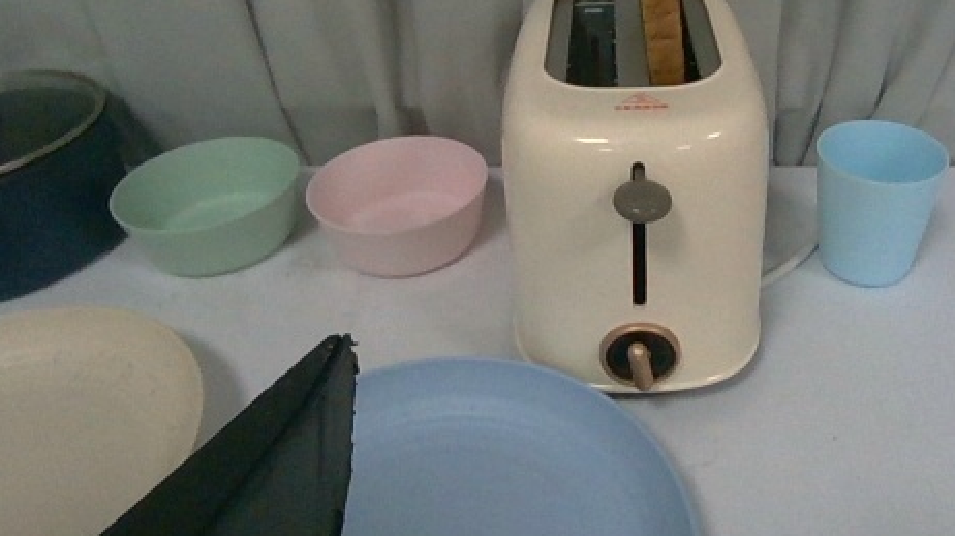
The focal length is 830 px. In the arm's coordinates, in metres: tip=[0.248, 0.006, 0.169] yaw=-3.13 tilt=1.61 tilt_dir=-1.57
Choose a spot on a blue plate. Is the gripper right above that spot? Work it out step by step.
Blue plate: pixel (519, 512)
Where the gripper would land: below the picture
Error right in the picture ≈ -0.048 m
Error up in the picture ≈ 0.177 m
Picture right, in the arm's axes = (cos(yaw), sin(yaw)) = (cos(-3.13), sin(-3.13)) = (-1.000, -0.012)
Picture up, in the arm's axes = (-sin(yaw), cos(yaw)) = (0.012, -1.000)
Move = error right × picture right + error up × picture up = -0.048 × (-1.000, -0.012) + 0.177 × (0.012, -1.000) = (0.050, -0.176) m
Target = tip + move = (0.248, 0.006) + (0.050, -0.176) = (0.298, -0.170) m
Length of the move = √(0.050² + (-0.176)²) = 0.183 m
Lined up (within 0.02 m)? 0.183 ≥ 0.02, so no
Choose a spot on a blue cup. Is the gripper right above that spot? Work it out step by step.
Blue cup: pixel (873, 216)
Where the gripper would land: below the picture
Error right in the picture ≈ 0.149 m
Error up in the picture ≈ 0.326 m
Picture right, in the arm's axes = (cos(yaw), sin(yaw)) = (cos(-3.13), sin(-3.13)) = (-1.000, -0.012)
Picture up, in the arm's axes = (-sin(yaw), cos(yaw)) = (0.012, -1.000)
Move = error right × picture right + error up × picture up = 0.149 × (-1.000, -0.012) + 0.326 × (0.012, -1.000) = (-0.145, -0.328) m
Target = tip + move = (0.248, 0.006) + (-0.145, -0.328) = (0.103, -0.322) m
Length of the move = √((-0.145)² + (-0.328)²) = 0.359 m
Lined up (within 0.02 m)? 0.359 ≥ 0.02, so no
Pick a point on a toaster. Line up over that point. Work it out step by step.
Toaster: pixel (635, 181)
Where the gripper would land: below the picture
Error right in the picture ≈ 0.008 m
Error up in the picture ≈ 0.233 m
Picture right, in the arm's axes = (cos(yaw), sin(yaw)) = (cos(-3.13), sin(-3.13)) = (-1.000, -0.012)
Picture up, in the arm's axes = (-sin(yaw), cos(yaw)) = (0.012, -1.000)
Move = error right × picture right + error up × picture up = 0.008 × (-1.000, -0.012) + 0.233 × (0.012, -1.000) = (-0.005, -0.233) m
Target = tip + move = (0.248, 0.006) + (-0.005, -0.233) = (0.243, -0.227) m
Length of the move = √((-0.005)² + (-0.233)²) = 0.233 m
Lined up to begin with (within 0.02 m)? 0.233 ≥ 0.02, so no
